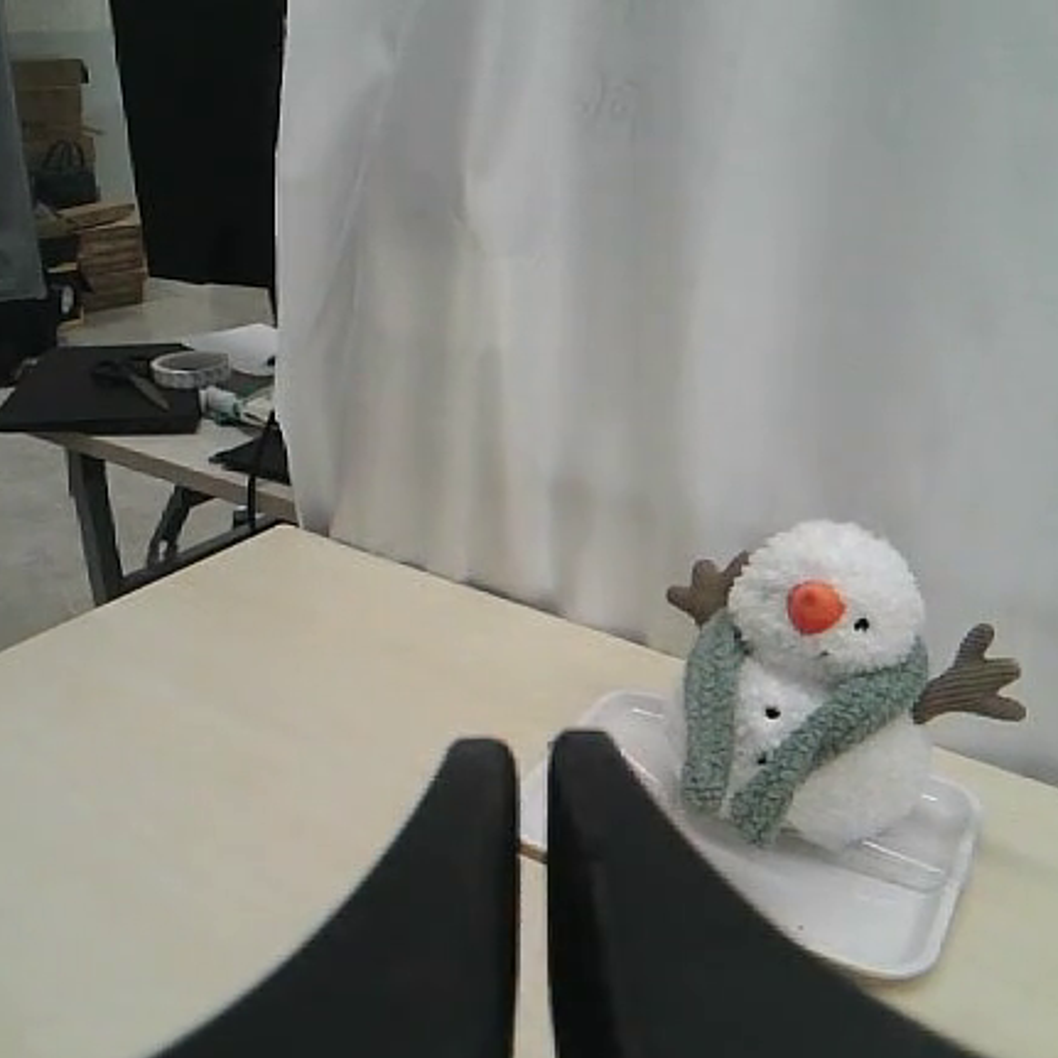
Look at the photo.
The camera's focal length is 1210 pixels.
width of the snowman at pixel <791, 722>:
13.8 centimeters
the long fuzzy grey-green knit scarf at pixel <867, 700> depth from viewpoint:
67.7 centimeters
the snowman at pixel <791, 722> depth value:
69.6 centimeters
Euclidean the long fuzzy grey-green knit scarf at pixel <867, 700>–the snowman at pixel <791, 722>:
4.4 centimeters
